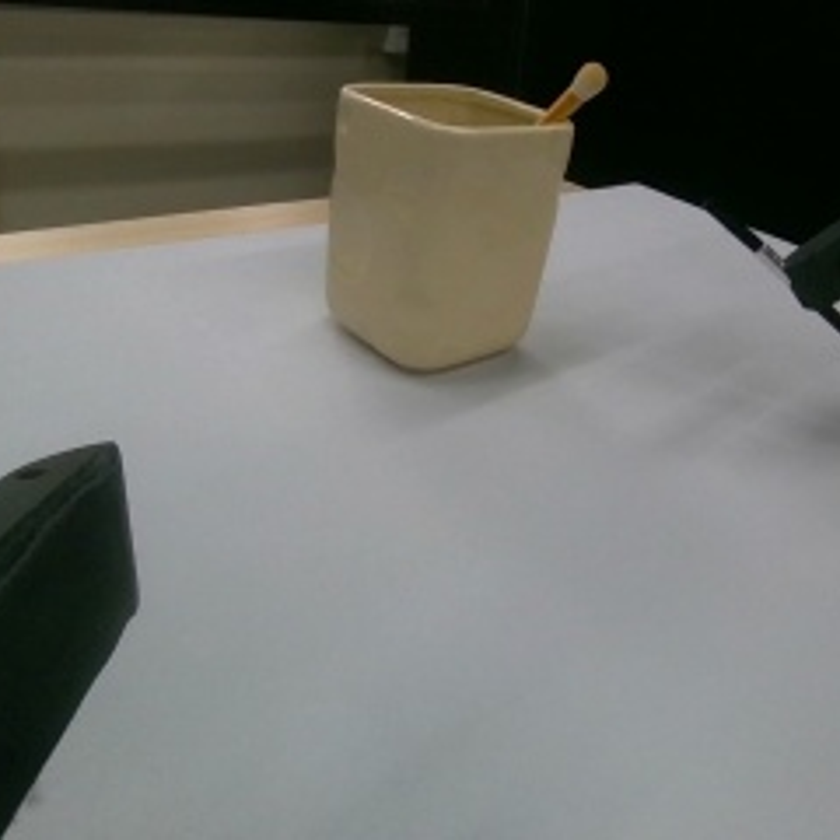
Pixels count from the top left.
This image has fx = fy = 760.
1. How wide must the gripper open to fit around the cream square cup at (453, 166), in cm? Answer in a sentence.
From the image, the width of the cream square cup at (453, 166) is estimated at 10.0 centimeters.
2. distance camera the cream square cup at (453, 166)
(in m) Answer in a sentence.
In this image, the depth of the cream square cup at (453, 166) is roughly 0.291 meters.
